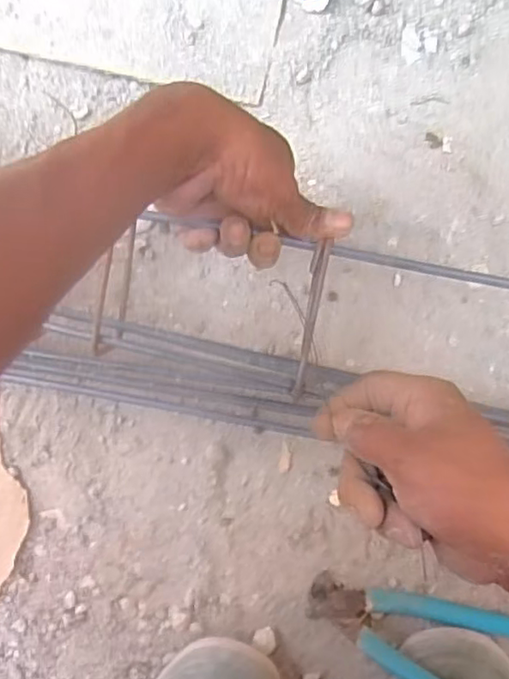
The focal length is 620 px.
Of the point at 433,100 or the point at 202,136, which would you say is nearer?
the point at 202,136

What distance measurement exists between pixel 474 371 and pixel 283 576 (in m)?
0.215

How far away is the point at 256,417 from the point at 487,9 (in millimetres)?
344

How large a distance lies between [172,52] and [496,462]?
38.3 cm

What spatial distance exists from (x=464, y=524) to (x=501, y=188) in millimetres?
282

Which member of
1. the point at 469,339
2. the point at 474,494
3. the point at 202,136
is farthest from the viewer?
the point at 469,339

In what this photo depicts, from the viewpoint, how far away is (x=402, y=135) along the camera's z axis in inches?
18.59

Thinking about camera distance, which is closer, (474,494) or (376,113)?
(474,494)

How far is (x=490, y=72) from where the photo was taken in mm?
468

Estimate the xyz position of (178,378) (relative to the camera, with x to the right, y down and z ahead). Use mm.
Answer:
(-60, 31, 485)

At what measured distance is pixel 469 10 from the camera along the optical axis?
0.474 m

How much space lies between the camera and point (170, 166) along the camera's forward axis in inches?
12.13

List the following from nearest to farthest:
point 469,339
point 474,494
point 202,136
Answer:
point 474,494 < point 202,136 < point 469,339

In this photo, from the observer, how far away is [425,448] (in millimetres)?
278

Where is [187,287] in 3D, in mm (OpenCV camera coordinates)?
(-53, -41, 495)

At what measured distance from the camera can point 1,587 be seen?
0.489 metres

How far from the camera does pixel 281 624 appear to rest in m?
0.476

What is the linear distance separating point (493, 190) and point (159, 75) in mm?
265

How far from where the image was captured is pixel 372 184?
1.550 ft

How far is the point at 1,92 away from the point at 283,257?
25.9 centimetres

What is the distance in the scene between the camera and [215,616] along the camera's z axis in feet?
1.565

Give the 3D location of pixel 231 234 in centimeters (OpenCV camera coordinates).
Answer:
(-1.4, -6.3, 38.3)
